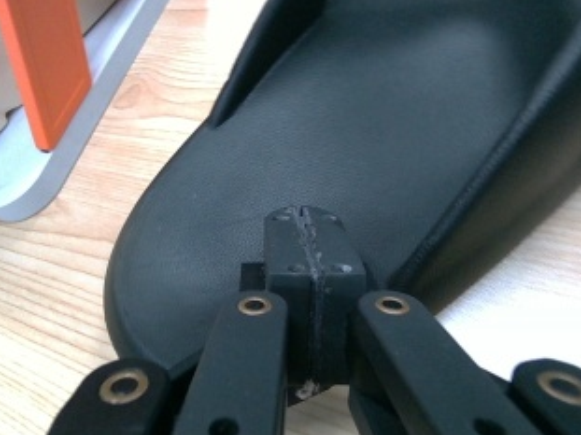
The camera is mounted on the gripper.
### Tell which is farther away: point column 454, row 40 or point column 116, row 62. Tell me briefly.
The farther one is point column 116, row 62.

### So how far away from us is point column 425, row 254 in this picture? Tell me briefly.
Roughly 3.5 inches.

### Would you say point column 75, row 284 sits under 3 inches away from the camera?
No

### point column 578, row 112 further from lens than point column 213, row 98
No

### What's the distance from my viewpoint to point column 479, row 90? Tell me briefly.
About 4.3 inches.

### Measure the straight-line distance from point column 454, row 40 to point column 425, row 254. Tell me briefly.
Estimated: 2.9 inches.

